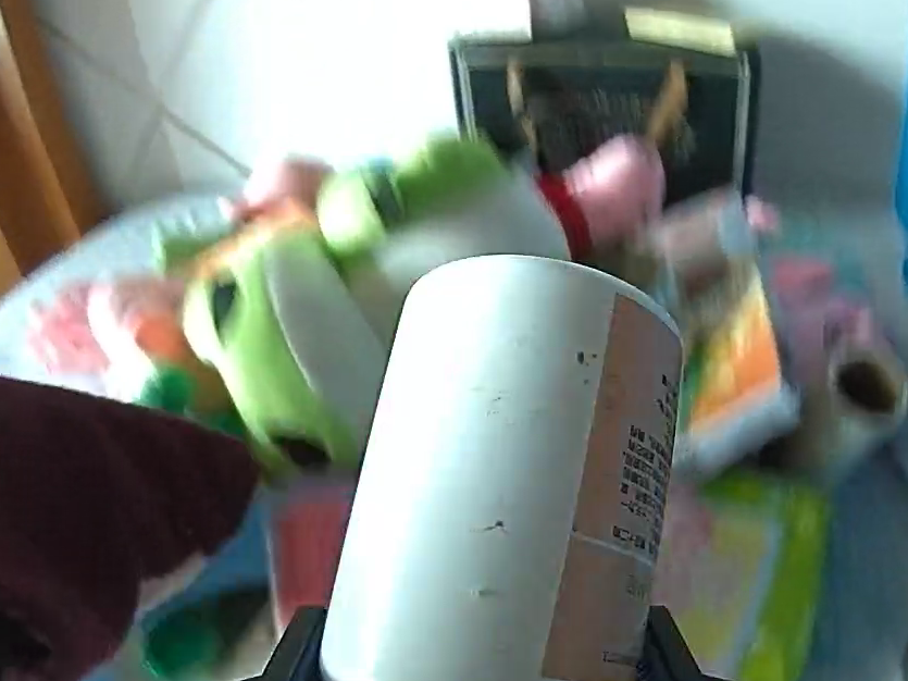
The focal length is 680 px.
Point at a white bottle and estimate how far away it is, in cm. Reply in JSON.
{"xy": [487, 608], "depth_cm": 8.7}
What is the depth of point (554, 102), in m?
0.539
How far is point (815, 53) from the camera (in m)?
0.543
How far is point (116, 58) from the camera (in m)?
0.688
